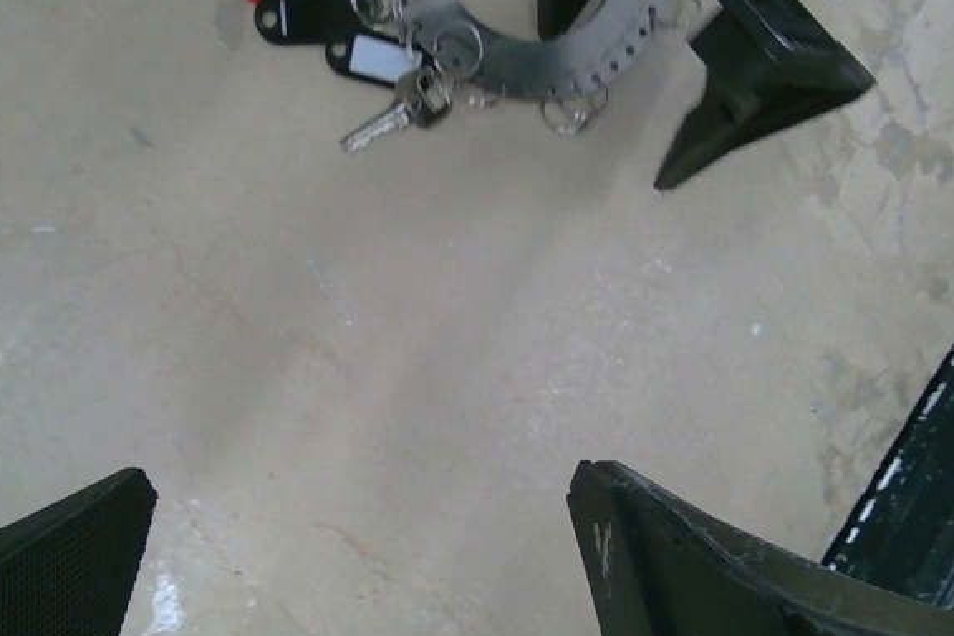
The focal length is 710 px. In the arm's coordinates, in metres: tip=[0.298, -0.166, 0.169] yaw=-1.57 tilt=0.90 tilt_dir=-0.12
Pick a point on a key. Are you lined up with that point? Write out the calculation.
Key: at (421, 105)
Spot straight below the gripper: (332, 432)
Offset right in the image ≈ 0.036 m
Offset up in the image ≈ 0.142 m
Image right, in the arm's axes = (cos(yaw), sin(yaw)) = (cos(-1.57), sin(-1.57)) = (0.001, -1.000)
Image up, in the arm's axes = (-sin(yaw), cos(yaw)) = (1.000, 0.001)
Move = offset right × image right + offset up × image up = 0.036 × (0.001, -1.000) + 0.142 × (1.000, 0.001) = (0.142, -0.036) m
New position = tip + move = (0.298, -0.166) + (0.142, -0.036) = (0.440, -0.202) m
Length of the move = √(0.142² + (-0.036)²) = 0.146 m
Lined up (within 0.02 m)? 0.146 ≥ 0.02, so no
